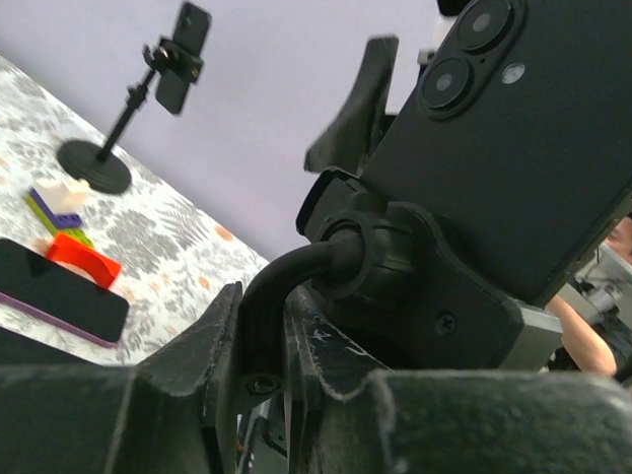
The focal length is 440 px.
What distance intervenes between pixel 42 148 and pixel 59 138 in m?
0.055

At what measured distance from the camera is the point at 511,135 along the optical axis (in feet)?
0.367

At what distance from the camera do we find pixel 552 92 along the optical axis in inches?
4.17

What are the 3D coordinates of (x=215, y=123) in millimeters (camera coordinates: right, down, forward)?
(-177, -199, 752)

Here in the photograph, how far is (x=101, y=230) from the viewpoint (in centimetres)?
53.3

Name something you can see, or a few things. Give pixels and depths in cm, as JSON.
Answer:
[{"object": "black phone", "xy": [552, 124], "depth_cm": 10.5}]

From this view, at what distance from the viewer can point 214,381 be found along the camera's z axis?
2.68 inches

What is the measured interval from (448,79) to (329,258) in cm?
6.1

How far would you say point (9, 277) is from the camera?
0.372 metres

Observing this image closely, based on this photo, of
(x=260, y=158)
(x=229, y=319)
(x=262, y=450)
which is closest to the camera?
(x=229, y=319)

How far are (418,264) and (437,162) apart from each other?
0.032 metres

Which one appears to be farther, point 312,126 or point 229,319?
point 312,126

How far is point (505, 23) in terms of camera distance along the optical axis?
114 mm

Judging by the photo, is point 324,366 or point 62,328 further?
point 62,328

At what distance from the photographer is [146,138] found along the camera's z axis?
2.493 ft

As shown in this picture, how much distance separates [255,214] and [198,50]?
316 millimetres

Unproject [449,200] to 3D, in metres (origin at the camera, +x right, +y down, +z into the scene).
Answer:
(0.036, -0.010, 0.121)

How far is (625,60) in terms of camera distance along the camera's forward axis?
3.80 inches
